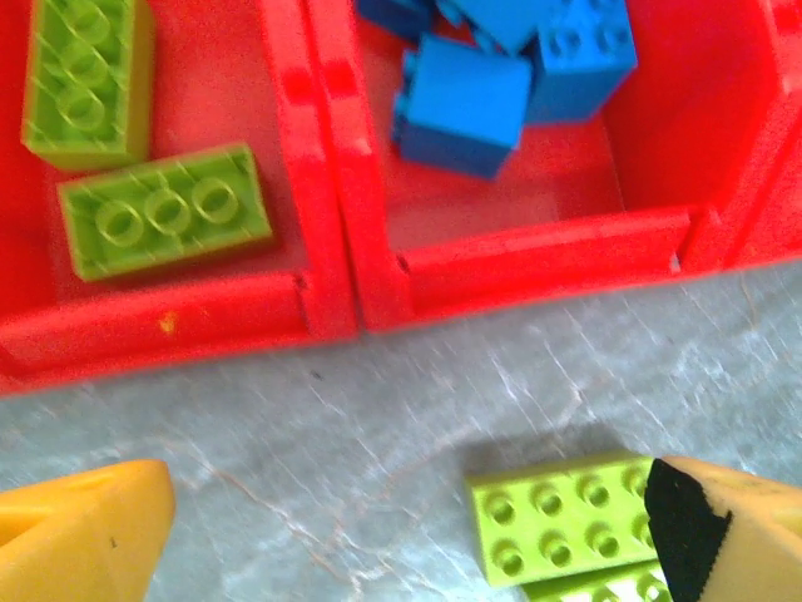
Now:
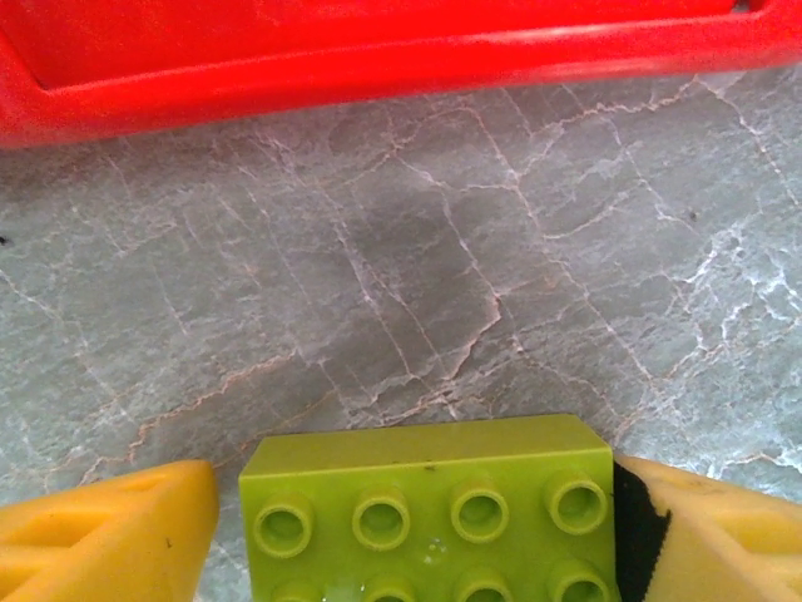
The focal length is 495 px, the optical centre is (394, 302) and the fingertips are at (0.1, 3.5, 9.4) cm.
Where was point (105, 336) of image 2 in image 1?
[371, 425]
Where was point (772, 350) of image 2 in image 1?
[724, 408]
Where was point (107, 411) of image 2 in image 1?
[373, 469]
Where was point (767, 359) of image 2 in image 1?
[722, 412]
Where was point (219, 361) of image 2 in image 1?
[434, 434]
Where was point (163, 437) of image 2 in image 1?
[405, 481]
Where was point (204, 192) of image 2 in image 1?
[425, 346]
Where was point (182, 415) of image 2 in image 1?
[415, 467]
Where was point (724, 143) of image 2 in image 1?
[680, 305]
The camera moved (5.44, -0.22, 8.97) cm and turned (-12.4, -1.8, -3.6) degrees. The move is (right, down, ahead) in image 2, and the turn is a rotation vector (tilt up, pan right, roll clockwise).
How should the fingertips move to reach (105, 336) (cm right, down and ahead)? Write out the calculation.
In image 1: (371, 425)
Lens distortion: small
Without the rotation = (371, 425) rotated by (12.4, 1.8, 3.6) degrees = (383, 314)
Parallax in x = 383 - 105 = 278 px
Pixels from centre = 383 - 394 = -11 px
Depth = (focal length · move right - pixels from centre · move ahead) / parallax = (495 · 5.44 - (-11) · 8.97) / 278 = (2692.8 - (-98.67)) / 278 = 2791.47 / 278 = 10.0 cm
Right of the camera = (x - centre x) · depth / focal length = (105 - 394) · 10.0 / 495 = -5.8 cm
Down from the camera = (y - centre y) · depth / focal length = (336 - 302) · 10.0 / 495 = 0.7 cm
Offset = (right, down, depth) - fingertips = (-5.8, 0.7, 10.0) - (0.1, 3.5, 9.4) = (-5.9, -2.8, 0.6) cm
Between the fingers? no
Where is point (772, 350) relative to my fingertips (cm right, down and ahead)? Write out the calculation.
In image 1: (724, 408)
Lens distortion: small
Without the rotation = (724, 408) rotated by (12.4, 1.8, 3.6) degrees = (734, 321)
Parallax in x = 734 - 772 = -38 px
Pixels from centre = 734 - 394 = 340 px
Depth = (focal length · move right - pixels from centre · move ahead) / parallax = (495 · 5.44 - 340 · 8.97) / (-38) = (2692.8 - 3049.8) / (-38) = -357 / (-38) = 9.4 cm
Right of the camera = (x - centre x) · depth / focal length = (772 - 394) · 9.4 / 495 = 7.2 cm
Down from the camera = (y - centre y) · depth / focal length = (350 - 302) · 9.4 / 495 = 0.9 cm
Offset = (right, down, depth) - fingertips = (7.2, 0.9, 9.4) - (0.1, 3.5, 9.4) = (7.1, -2.6, 0.0) cm
Between the fingers? no
